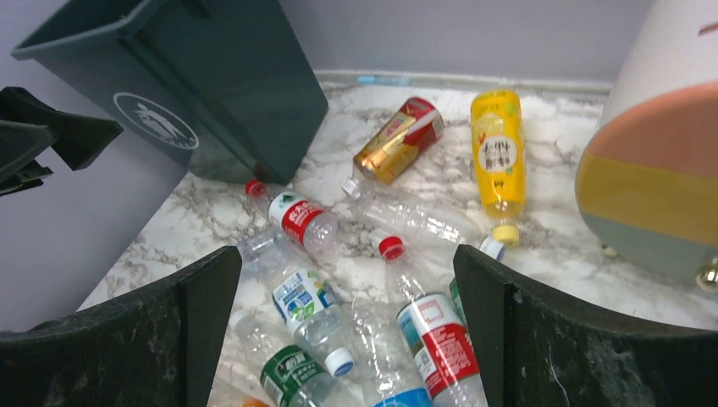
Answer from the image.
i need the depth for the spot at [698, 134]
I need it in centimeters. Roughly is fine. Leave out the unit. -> 22
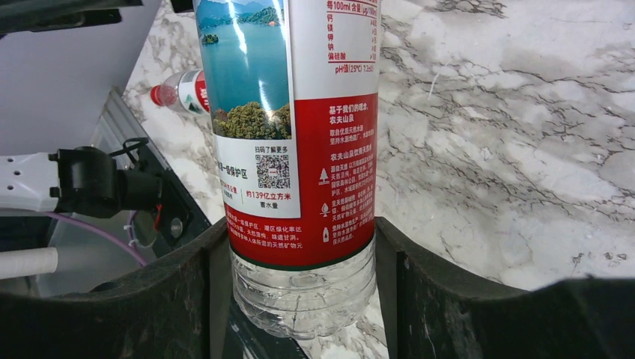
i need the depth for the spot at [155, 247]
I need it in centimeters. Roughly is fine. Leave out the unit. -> 53
